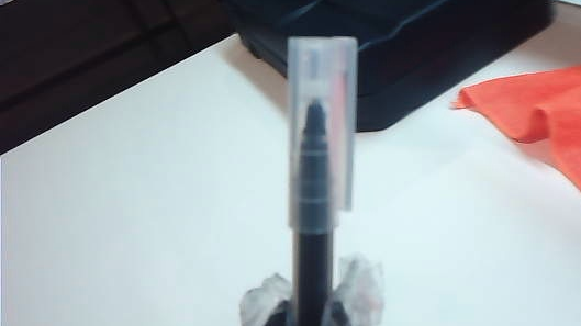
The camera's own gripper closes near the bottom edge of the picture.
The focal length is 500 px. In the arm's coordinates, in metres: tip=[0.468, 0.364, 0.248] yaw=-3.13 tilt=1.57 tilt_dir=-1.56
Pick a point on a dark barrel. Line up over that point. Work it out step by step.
Dark barrel: pixel (312, 273)
Spot straight below the gripper: (311, 312)
Error right in the picture: about 0.002 m
Error up in the picture: about 0.002 m
Picture right, in the arm's axes = (cos(yaw), sin(yaw)) = (cos(-3.13), sin(-3.13)) = (-1.000, -0.012)
Picture up, in the arm's axes = (-sin(yaw), cos(yaw)) = (0.012, -1.000)
Move = error right * picture right + error up * picture up = 0.002 * (-1.000, -0.012) + 0.002 * (0.012, -1.000) = (-0.002, -0.002) m
Target = tip + move = (0.468, 0.364) + (-0.002, -0.002) = (0.466, 0.362) m
Length of the move = sqrt((-0.002)^2 + (-0.002)^2) = 0.003 m
Lined up to begin with (within 0.02 m)? 0.003 < 0.02, so yes
